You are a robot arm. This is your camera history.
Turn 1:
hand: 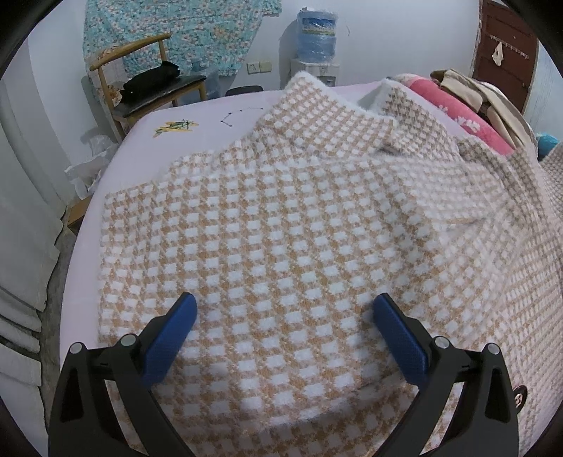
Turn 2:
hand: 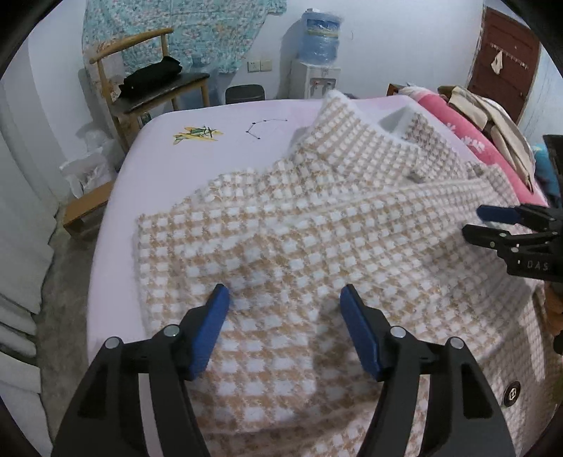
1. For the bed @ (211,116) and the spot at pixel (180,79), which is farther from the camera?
The spot at pixel (180,79).
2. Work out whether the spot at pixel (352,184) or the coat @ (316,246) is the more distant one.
The spot at pixel (352,184).
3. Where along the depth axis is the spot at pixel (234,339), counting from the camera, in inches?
4.1 in.
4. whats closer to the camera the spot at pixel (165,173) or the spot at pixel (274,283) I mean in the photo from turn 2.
The spot at pixel (274,283).
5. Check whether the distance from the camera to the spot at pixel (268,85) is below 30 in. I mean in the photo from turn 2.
No.
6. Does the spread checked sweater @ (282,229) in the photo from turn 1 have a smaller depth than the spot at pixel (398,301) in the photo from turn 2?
No.
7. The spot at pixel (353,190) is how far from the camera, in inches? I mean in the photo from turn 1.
5.9 in.
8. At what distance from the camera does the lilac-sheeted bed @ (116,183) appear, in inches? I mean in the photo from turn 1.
7.4 in.
